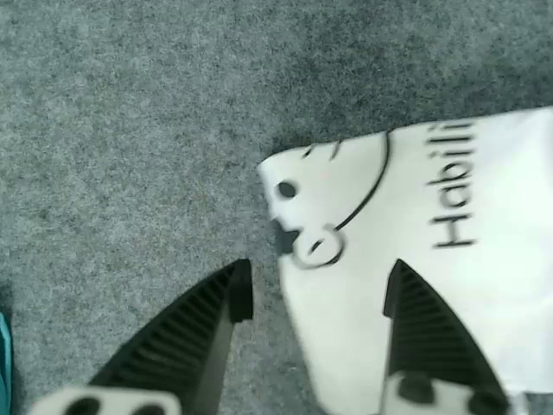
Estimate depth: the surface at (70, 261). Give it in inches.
Approximately 8.7 in
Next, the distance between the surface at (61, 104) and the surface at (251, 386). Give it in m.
Approximately 0.192 m
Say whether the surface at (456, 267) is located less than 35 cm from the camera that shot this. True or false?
True
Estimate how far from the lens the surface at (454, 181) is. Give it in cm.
Approximately 19.6 cm
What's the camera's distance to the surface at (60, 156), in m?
Approximately 0.212 m
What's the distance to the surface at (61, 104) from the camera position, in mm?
Approximately 208 mm
